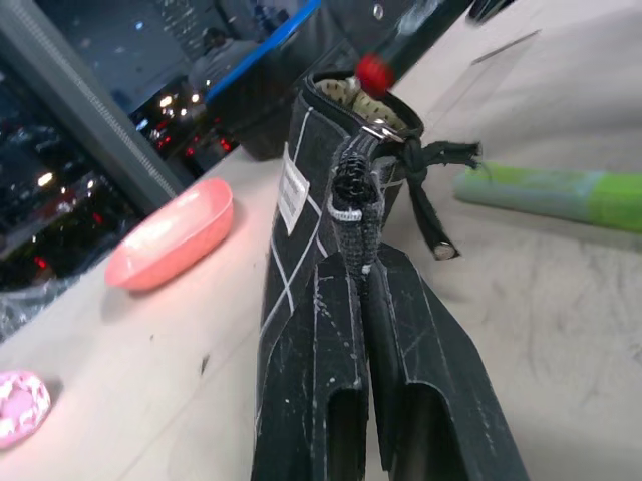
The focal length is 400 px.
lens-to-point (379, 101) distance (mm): 193
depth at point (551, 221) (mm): 204
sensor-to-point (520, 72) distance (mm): 357
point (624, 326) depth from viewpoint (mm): 146
